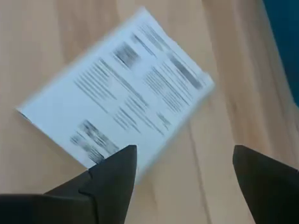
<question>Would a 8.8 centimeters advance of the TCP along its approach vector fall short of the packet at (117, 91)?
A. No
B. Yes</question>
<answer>A</answer>
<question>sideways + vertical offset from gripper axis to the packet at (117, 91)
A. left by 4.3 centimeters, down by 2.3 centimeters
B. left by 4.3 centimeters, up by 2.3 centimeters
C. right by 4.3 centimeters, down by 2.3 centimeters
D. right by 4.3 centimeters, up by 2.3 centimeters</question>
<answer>B</answer>
